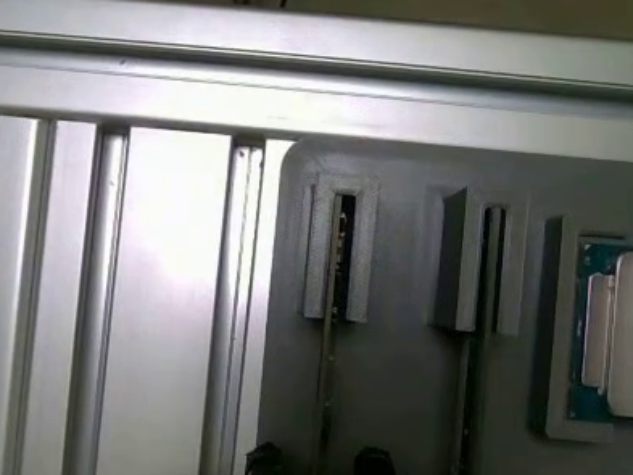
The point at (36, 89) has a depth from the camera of 17.8 centimetres.
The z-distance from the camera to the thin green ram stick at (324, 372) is 16.4 centimetres.
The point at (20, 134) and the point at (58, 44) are 2.8 centimetres apart.
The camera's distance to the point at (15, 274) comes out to 17.4 centimetres.
